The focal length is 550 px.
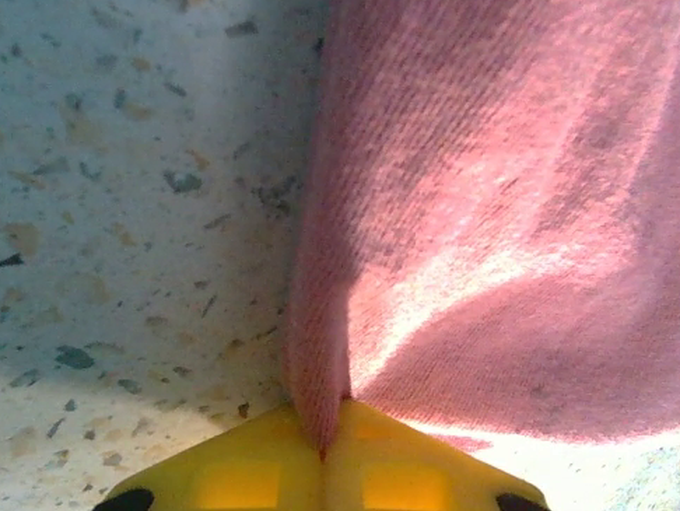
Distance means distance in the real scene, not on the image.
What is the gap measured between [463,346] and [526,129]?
4.1 centimetres

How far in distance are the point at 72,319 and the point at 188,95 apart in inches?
1.17

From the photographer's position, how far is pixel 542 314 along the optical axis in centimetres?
10.0

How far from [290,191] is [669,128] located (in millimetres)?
64

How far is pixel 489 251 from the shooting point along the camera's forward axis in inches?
3.35

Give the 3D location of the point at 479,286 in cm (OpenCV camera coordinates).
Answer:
(2.3, 0.5, 9.0)

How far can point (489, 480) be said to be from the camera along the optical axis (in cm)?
6.7

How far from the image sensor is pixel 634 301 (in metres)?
0.107

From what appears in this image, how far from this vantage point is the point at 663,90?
8.1 cm

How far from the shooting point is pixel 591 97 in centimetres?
7.6

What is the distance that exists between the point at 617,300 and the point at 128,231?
0.089m

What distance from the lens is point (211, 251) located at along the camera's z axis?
6.6 centimetres

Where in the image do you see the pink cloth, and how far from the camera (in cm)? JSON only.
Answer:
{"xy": [540, 150], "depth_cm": 7.7}

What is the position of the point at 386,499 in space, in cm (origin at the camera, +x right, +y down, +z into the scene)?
(0.6, 3.1, 7.1)

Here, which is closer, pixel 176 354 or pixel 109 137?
pixel 109 137

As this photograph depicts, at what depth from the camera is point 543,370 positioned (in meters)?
0.107

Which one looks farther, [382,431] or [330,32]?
[382,431]
